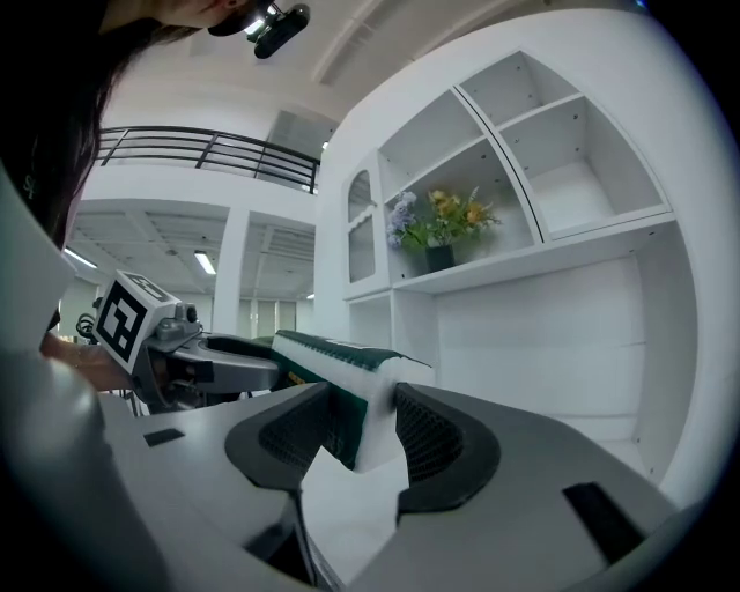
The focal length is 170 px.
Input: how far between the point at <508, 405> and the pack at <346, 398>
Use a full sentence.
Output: The distance of the point at <508, 405> from the pack at <346, 398> is about 24.8 in.
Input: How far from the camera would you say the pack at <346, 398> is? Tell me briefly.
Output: The camera depth at the pack at <346, 398> is 4.0 in.
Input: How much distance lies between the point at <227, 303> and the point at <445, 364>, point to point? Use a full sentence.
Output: The distance from the point at <227, 303> to the point at <445, 364> is 68.2 in.
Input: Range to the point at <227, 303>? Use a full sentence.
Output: The camera is separated from the point at <227, 303> by 52.0 in.
